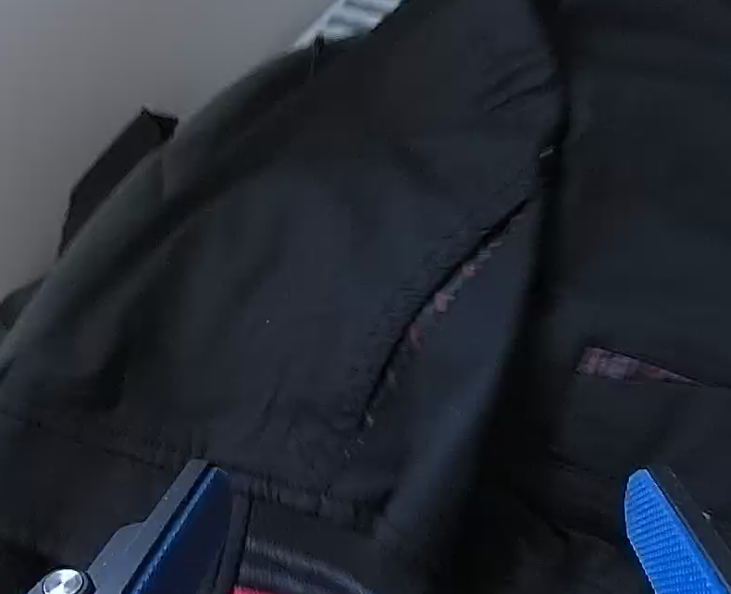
Of point (x=251, y=35) and point (x=141, y=575), the camera is closer to point (x=141, y=575).
distance from point (x=251, y=35) to point (x=296, y=377) is roughly 40 cm
The distance from point (x=263, y=216) to point (x=110, y=266) is 8 cm.
Point (x=296, y=377) sits 20 cm from the camera.
In camera coordinates, point (x=110, y=266) has a depth of 25 cm.
The camera sees point (x=245, y=408) at a depth of 21 cm.
Along the camera's viewing axis, point (x=263, y=216) is 24 cm out.
Measured from the camera, point (x=461, y=4) is 26 cm away.
